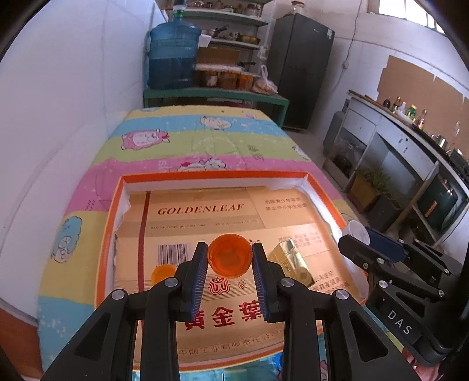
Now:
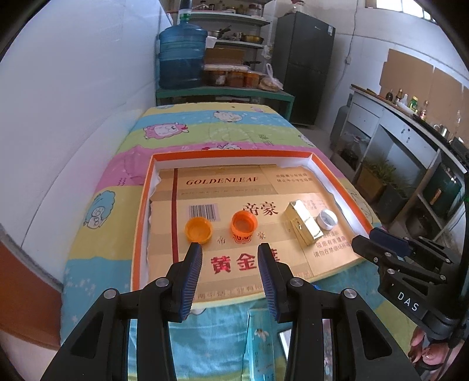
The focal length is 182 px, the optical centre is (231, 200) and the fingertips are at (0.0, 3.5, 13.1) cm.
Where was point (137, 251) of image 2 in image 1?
[99, 297]
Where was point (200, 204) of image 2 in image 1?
[171, 243]
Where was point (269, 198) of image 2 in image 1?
[254, 234]
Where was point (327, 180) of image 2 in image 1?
[323, 208]
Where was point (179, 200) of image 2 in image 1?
[147, 237]
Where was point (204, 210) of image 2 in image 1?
[175, 252]
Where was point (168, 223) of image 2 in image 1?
[134, 265]
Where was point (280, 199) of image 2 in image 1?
[268, 235]
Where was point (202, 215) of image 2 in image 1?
[172, 258]
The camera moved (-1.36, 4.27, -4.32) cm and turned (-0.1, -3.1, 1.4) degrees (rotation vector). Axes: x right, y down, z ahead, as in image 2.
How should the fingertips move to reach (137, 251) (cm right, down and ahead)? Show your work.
Match in image 1: (99, 297)
Lens distortion: too large to triangulate
Depth ≈ 15.4 cm
Right of the camera ≈ -9.1 cm
Down from the camera ≈ 4.8 cm
Offset = (right, down, depth) - fingertips = (-9.1, 4.8, 15.4) - (0.0, 3.5, 13.1) = (-9.1, 1.3, 2.3) cm
Between the fingers? no
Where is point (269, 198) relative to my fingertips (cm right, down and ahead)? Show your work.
Match in image 1: (254, 234)
Lens distortion: small
Corrected for the turn = (254, 234) rotated by (0.1, 3.1, -1.4) degrees = (265, 233)
Shift in y = 233 - 198 = 35 px
Pixels from centre = 233 - 200 = 33 px
Depth = (focal length * move down - pixels from centre * move ahead) / shift = (182 * 4.27 - 33 * (-4.32)) / 35 = (777.14 - (-142.56)) / 35 = 919.7 / 35 = 26.3 cm
Right of the camera = (x - centre x) * depth / focal length = (269 - 231) * 26.3 / 182 = 5.5 cm
Down from the camera = (y - centre y) * depth / focal length = (198 - 200) * 26.3 / 182 = -0.3 cm
Offset = (right, down, depth) - fingertips = (5.5, -0.3, 26.3) - (0.0, 3.5, 13.1) = (5.5, -3.8, 13.2) cm
Between the fingers? no
